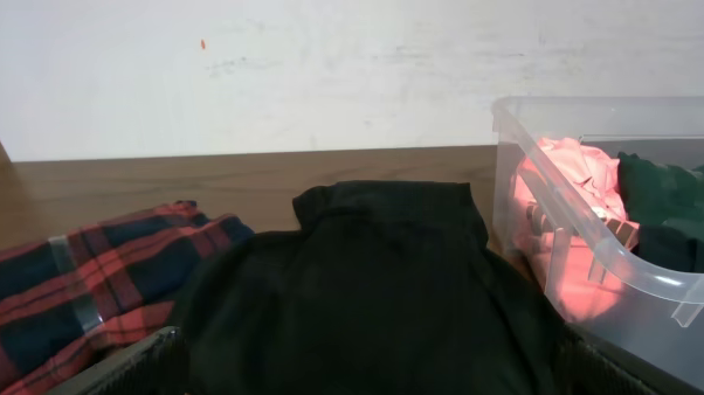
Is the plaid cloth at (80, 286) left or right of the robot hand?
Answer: left
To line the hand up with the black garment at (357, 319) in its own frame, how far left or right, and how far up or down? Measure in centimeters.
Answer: 0.2 cm left and 10.4 cm down
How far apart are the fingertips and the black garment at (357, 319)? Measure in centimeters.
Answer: 16.2 cm
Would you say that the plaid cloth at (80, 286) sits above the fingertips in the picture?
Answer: yes
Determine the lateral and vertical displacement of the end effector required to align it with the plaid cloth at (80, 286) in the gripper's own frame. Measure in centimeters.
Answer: 21.0 cm left and 10.3 cm down
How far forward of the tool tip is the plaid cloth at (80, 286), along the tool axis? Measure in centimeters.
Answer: 15.6 cm
